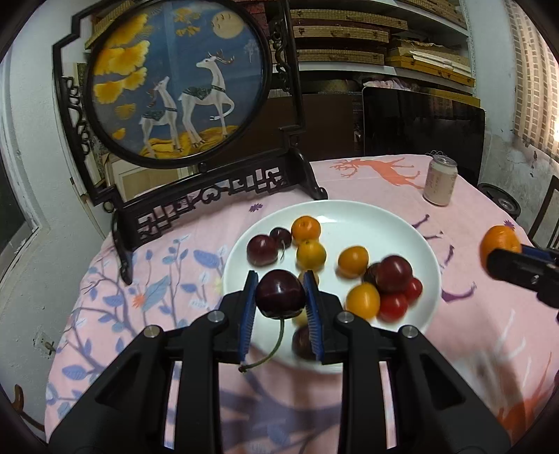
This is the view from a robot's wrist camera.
Which one is more in the foreground, pixel (185, 56) or pixel (174, 191)? Pixel (185, 56).
Is pixel (114, 305) out past 100 millimeters from the camera? Yes or no? yes
What's the depth of pixel (241, 304) in this frame? 90 millimeters, roughly.
Say the depth of pixel (243, 99). Its depth is about 312 millimeters.
